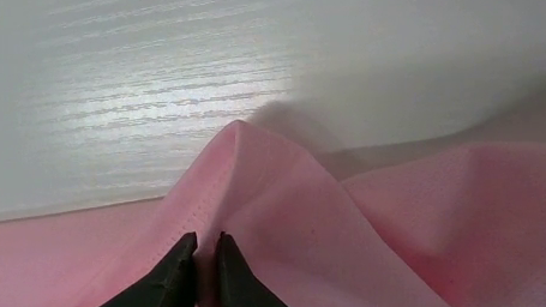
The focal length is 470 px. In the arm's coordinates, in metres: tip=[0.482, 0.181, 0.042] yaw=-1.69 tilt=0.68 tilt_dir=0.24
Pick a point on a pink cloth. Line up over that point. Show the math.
Pink cloth: pixel (239, 157)
Spot straight below the gripper: (218, 232)
Gap right in the picture ~ 0.006 m
Gap up in the picture ~ 0.025 m
Picture right, in the arm's axes = (cos(yaw), sin(yaw)) = (cos(-1.69), sin(-1.69)) = (-0.119, -0.993)
Picture up, in the arm's axes = (-sin(yaw), cos(yaw)) = (0.993, -0.119)
Move = gap right * picture right + gap up * picture up = 0.006 * (-0.119, -0.993) + 0.025 * (0.993, -0.119) = (0.024, -0.009) m
Goal = tip + move = (0.482, 0.181) + (0.024, -0.009) = (0.506, 0.172) m
Distance to move = sqrt(0.024**2 + (-0.009)**2) = 0.026 m
Lined up before moving (within 0.02 m)? 0.026 >= 0.02, so no
